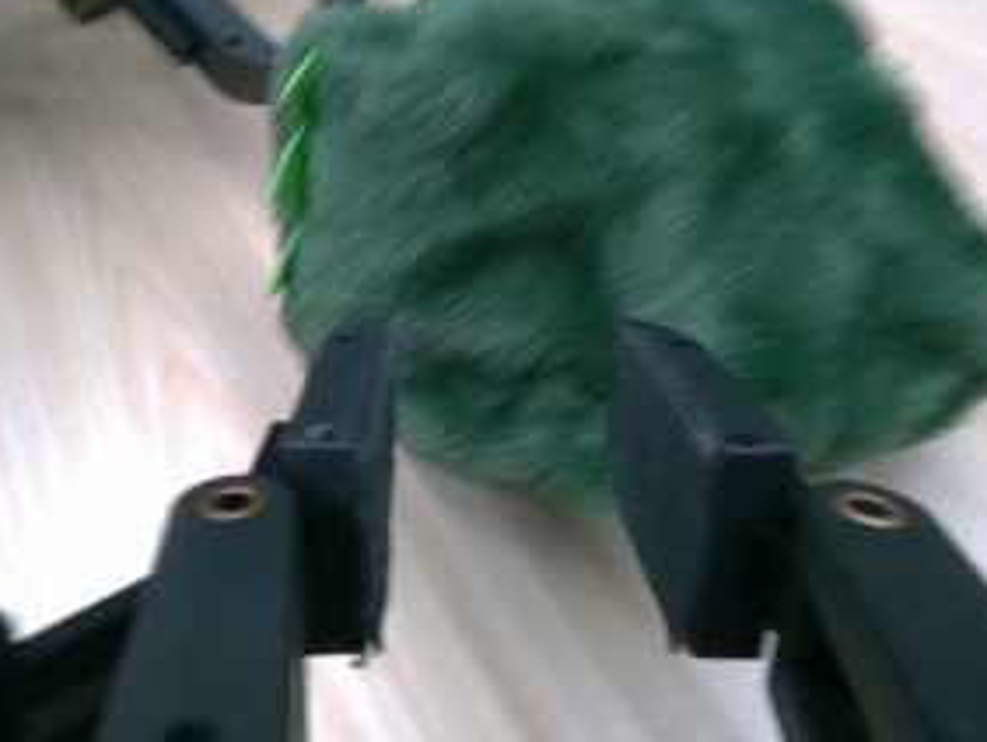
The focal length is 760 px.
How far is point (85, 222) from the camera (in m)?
0.252
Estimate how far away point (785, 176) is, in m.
0.132
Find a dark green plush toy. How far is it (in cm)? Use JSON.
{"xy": [596, 138], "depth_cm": 13.1}
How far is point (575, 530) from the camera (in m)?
0.170
